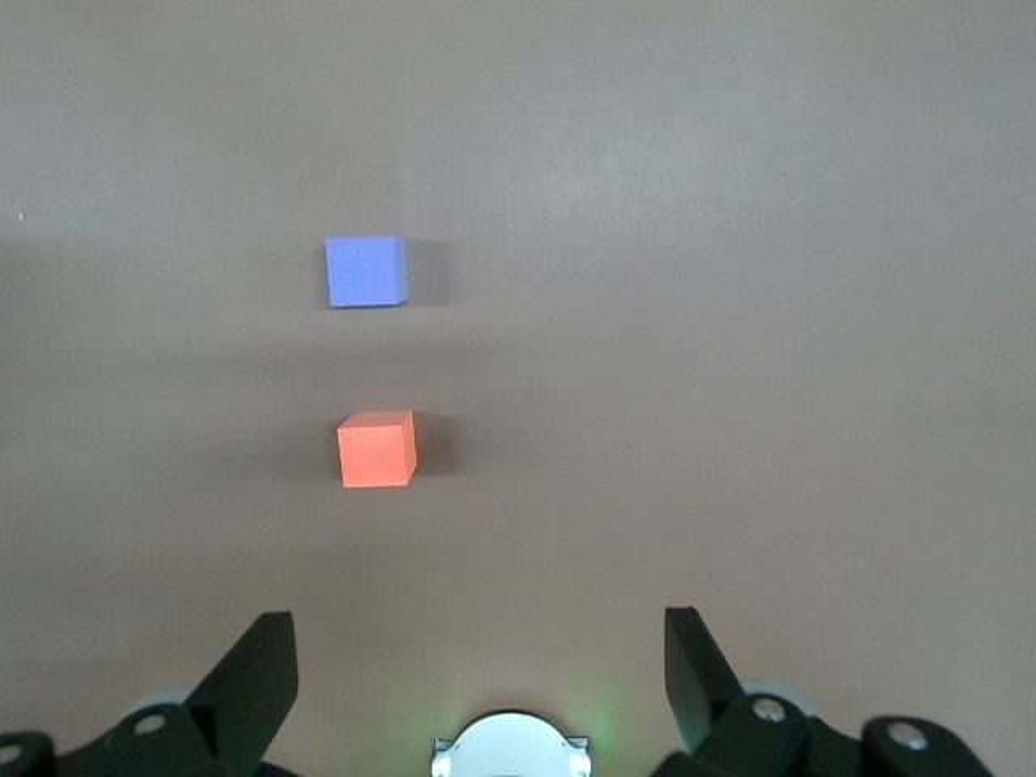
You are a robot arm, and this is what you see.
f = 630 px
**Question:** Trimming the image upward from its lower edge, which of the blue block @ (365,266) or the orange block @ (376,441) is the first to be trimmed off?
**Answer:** The orange block.

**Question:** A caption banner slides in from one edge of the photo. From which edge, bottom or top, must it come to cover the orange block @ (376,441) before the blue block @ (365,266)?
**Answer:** Bottom.

